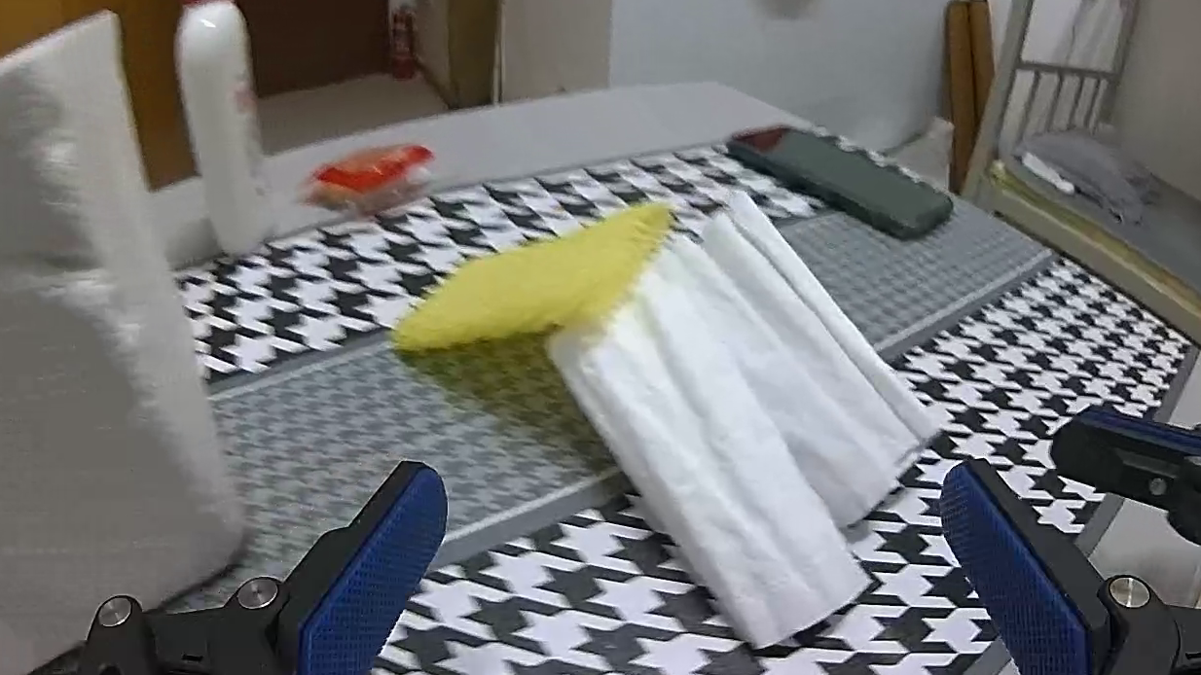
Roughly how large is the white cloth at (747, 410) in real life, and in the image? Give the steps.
Real size ≈ 10.9 cm
Endpoints: (644, 273), (845, 541)
Size in pixels = √((845 − 644)² + (541 − 273)²) = 335 px
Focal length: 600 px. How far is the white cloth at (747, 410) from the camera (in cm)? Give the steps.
Distance = focal length × real size ÷ size in pixels = 600 × 10.9 ÷ 335 = 19.5 cm
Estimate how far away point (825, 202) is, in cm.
39.7
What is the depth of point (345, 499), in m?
0.17
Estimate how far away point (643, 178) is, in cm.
39.9
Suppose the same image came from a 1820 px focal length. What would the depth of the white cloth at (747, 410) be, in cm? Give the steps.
Distance = focal length × real size ÷ size in pixels = 1820 × 10.9 ÷ 335 = 59.2 cm
